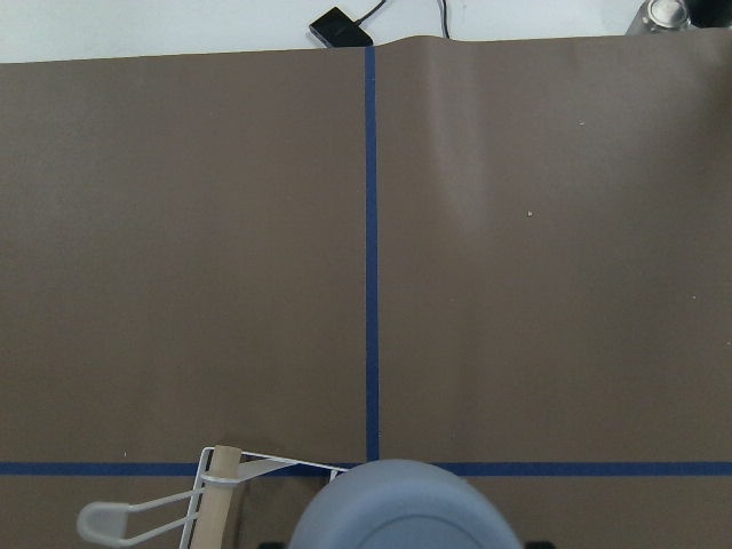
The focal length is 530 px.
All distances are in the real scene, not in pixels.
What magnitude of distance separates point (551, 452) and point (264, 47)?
556 mm

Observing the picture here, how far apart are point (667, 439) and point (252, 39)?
0.617m

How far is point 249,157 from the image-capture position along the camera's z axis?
0.501 m

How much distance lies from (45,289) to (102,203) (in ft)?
0.306

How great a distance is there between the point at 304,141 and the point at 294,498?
313mm

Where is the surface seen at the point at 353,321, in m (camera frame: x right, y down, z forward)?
(-0.010, 0.038, 0.450)

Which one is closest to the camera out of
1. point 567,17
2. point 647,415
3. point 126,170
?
point 647,415

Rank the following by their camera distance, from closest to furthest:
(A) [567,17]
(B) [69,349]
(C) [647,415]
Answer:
1. (C) [647,415]
2. (B) [69,349]
3. (A) [567,17]

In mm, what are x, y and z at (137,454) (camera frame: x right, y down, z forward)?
(-185, 144, 430)

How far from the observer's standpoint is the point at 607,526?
1.292 feet

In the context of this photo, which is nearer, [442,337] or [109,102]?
[442,337]

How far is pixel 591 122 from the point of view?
0.488 meters

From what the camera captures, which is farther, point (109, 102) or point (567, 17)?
point (567, 17)

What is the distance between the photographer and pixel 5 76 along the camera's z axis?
1.790 feet

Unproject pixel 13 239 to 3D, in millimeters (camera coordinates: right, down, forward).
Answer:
(-328, -35, 492)

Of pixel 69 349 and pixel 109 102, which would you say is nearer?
pixel 69 349

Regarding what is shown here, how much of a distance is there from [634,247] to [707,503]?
0.205 meters

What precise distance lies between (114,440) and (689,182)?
21.14 inches

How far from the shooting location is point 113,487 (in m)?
0.424

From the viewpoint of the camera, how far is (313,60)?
527 millimetres

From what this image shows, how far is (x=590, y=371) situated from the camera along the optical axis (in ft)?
1.398

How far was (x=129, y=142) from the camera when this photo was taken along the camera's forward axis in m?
0.513

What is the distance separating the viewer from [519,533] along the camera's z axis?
1.300 ft
